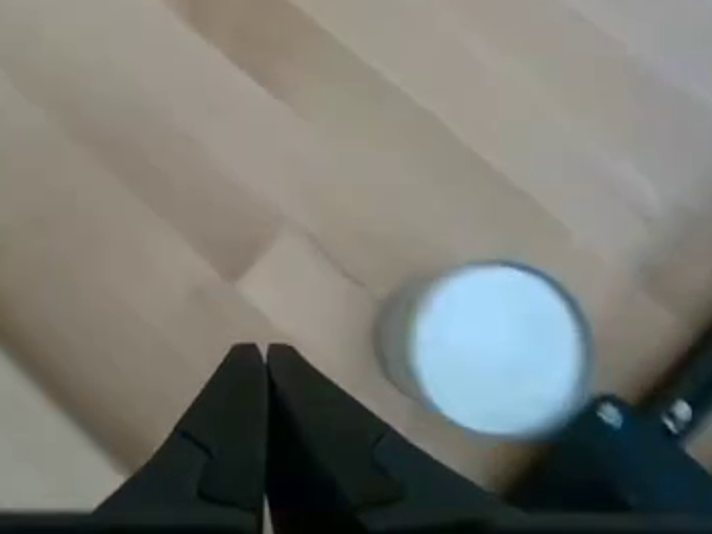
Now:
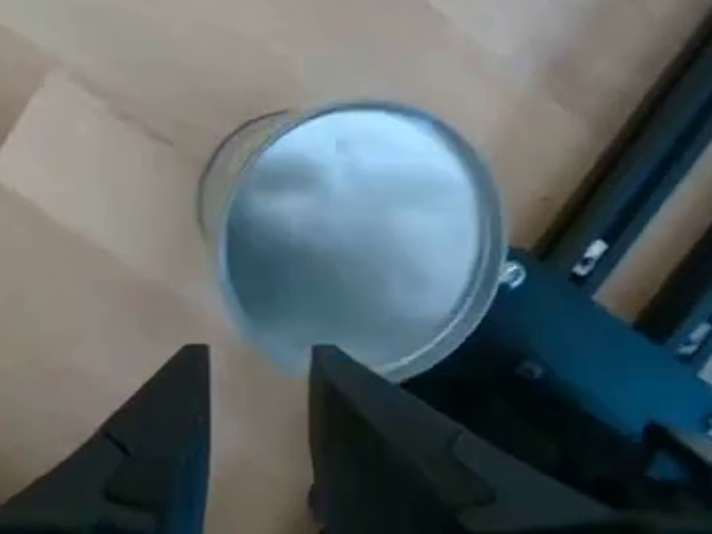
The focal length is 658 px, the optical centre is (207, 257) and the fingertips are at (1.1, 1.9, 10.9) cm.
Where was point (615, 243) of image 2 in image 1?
[702, 412]
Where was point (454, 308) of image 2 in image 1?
[552, 411]
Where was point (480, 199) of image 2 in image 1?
[580, 339]
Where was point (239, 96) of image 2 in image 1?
[414, 262]
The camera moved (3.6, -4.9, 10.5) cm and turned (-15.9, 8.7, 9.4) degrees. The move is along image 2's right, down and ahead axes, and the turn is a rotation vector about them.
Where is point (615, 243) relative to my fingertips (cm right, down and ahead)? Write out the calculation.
Same point in image 1: (702, 412)
Lens distortion: small
Without the rotation = (702, 412) rotated by (15.9, -8.7, -9.4) degrees = (559, 155)
Shift in y = 155 - 243 = -88 px
Pixels from centre = 155 - 257 = -102 px
Depth = (focal length · move down - pixels from centre · move ahead) / shift = (658 · (-4.9) - (-102) · 10.5) / (-88) = (-3224.2 - (-1071)) / (-88) = -2153.2 / (-88) = 24.5 cm
Right of the camera ≈ 15.4 cm
Down from the camera ≈ -0.5 cm
Offset = (right, down, depth) - fingertips = (15.4, -0.5, 24.5) - (1.1, 1.9, 10.9) = (14.3, -2.4, 13.6) cm
If I closed now, would that point be between the fingertips? no
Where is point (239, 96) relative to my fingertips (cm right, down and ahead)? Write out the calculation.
Same point in image 1: (414, 262)
Lens distortion: small
Without the rotation = (414, 262) rotated by (15.9, -8.7, -9.4) degrees = (298, 52)
Shift in x = 298 - 239 = 59 px
Pixels from centre = 298 - 207 = 91 px
Depth = (focal length · move right - pixels from centre · move ahead) / shift = (658 · 3.6 - 91 · 10.5) / 59 = (2368.8 - 955.5) / 59 = 1413.3 / 59 = 24.0 cm
Right of the camera = (x - centre x) · depth / focal length = (239 - 207) · 24.0 / 658 = 1.2 cm
Down from the camera = (y - centre y) · depth / focal length = (96 - 257) · 24.0 / 658 = -5.9 cm
Offset = (right, down, depth) - fingertips = (1.2, -5.9, 24.0) - (1.1, 1.9, 10.9) = (0.1, -7.8, 13.1) cm
If I closed now, would that point be between the fingertips? no
